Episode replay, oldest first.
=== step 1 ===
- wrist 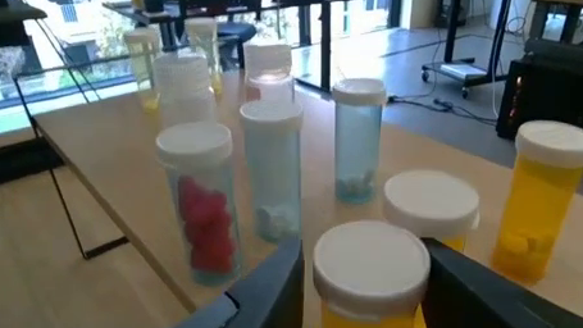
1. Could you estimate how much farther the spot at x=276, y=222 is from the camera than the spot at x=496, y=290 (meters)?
0.12 m
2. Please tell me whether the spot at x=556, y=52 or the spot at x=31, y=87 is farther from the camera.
The spot at x=31, y=87
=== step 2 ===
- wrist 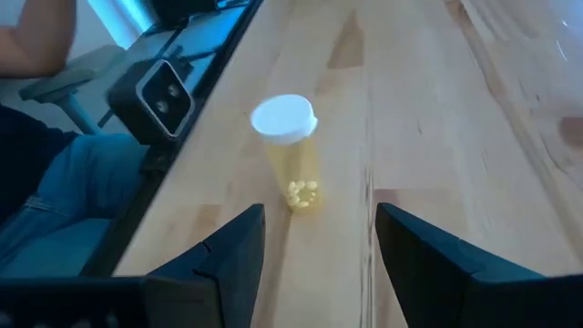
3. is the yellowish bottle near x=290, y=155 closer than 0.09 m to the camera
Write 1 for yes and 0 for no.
0
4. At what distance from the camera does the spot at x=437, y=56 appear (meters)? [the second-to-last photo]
4.10 m
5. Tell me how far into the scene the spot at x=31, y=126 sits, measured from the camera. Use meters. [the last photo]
0.51 m
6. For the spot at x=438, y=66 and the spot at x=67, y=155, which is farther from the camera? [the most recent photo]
The spot at x=67, y=155
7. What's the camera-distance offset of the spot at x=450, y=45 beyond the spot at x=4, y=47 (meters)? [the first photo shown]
2.58 m
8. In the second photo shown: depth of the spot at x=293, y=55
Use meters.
0.28 m
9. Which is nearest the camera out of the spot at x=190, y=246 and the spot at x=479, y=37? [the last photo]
The spot at x=190, y=246
